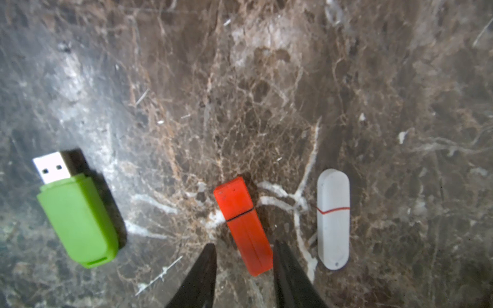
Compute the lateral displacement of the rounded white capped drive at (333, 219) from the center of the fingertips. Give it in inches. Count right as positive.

+2.0

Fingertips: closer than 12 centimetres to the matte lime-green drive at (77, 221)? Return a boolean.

true

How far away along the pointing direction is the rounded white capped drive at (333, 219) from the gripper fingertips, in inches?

0.5

